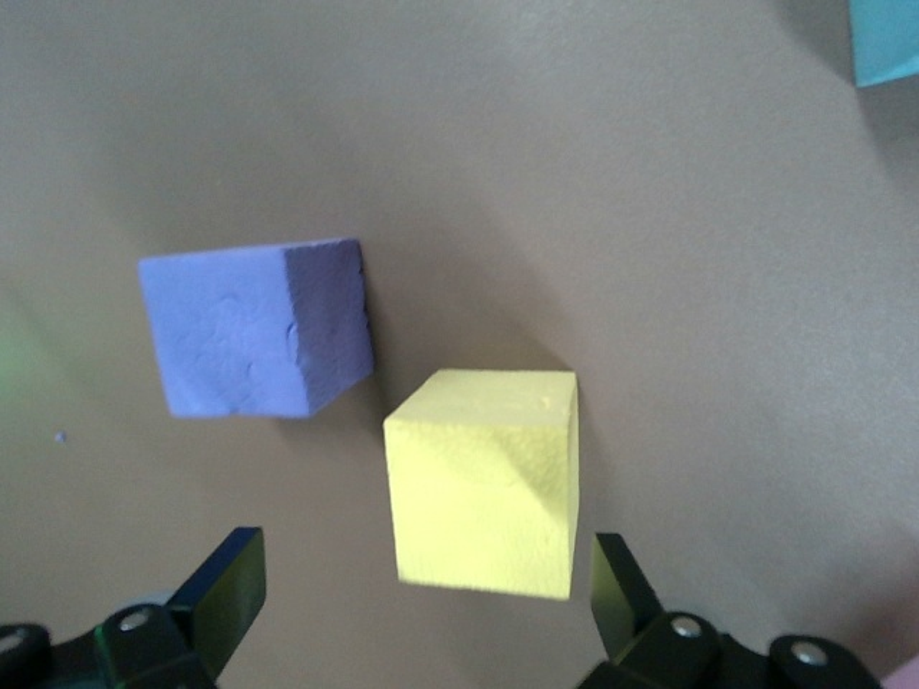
- If the camera were pointing due south, would the bluish-purple cube at (260, 329) be east or west of the yellow foam cube at (483, 441)?
= east
- If this photo were mirrored by mistake, on which side of the bluish-purple cube at (260, 329) would the yellow foam cube at (483, 441) appear, right or left?
= left
